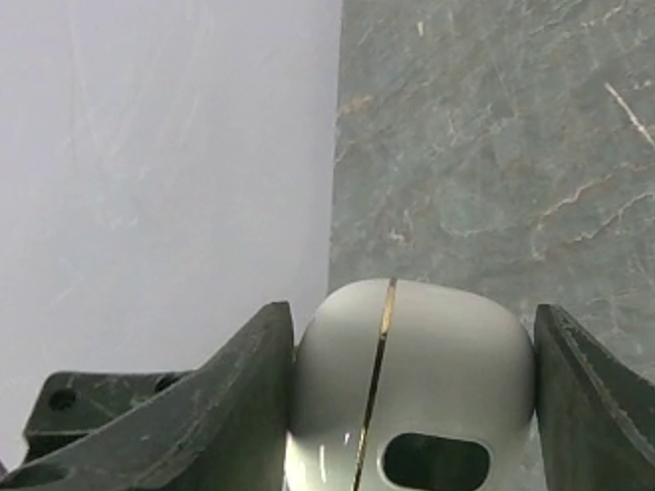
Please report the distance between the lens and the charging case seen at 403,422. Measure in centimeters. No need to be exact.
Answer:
14
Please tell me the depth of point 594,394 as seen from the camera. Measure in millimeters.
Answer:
95
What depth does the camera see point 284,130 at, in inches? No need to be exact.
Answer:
29
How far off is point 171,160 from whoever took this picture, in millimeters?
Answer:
709
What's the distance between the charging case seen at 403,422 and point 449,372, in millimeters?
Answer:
12
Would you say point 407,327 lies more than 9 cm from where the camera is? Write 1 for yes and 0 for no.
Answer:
1
